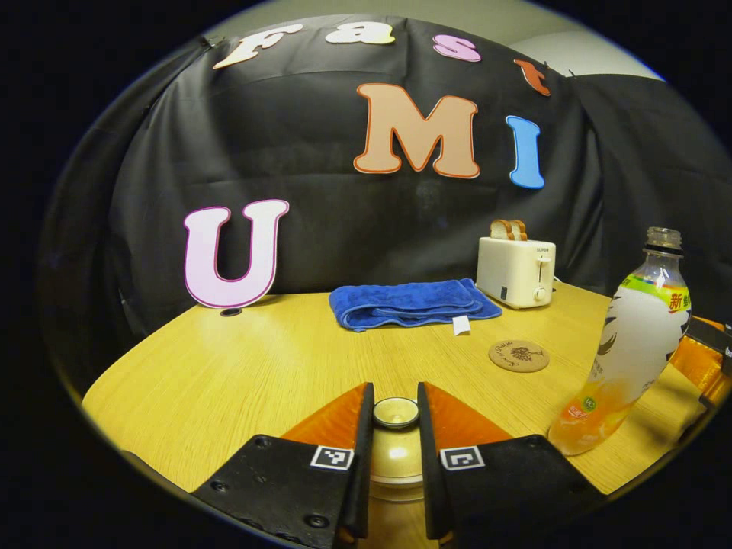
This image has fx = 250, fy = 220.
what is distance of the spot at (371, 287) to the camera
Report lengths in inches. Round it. 20 inches
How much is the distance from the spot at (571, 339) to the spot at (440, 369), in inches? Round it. 9 inches
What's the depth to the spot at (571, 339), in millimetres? 273 millimetres
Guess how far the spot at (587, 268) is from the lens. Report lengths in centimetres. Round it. 60 centimetres
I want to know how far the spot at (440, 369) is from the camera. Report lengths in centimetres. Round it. 26 centimetres
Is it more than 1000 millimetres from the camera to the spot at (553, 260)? no
